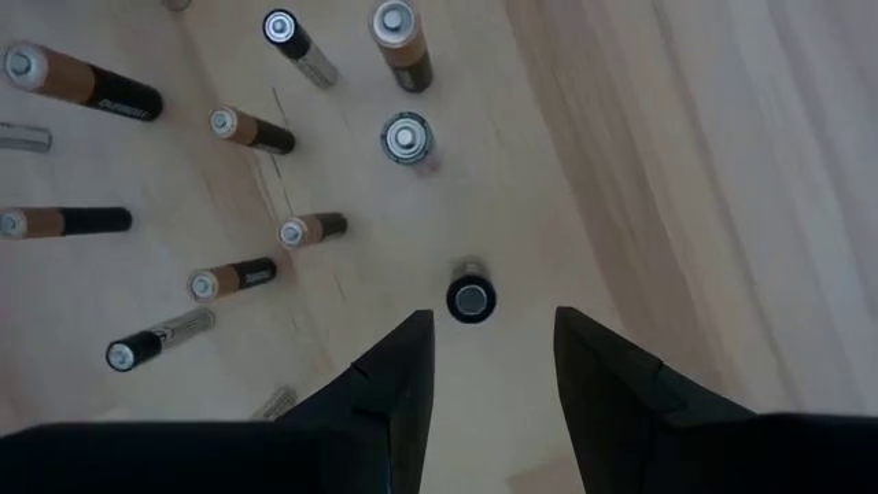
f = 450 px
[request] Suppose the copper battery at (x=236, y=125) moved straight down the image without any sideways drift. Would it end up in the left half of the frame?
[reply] yes
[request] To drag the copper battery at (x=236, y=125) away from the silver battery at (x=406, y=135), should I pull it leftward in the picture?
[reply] yes
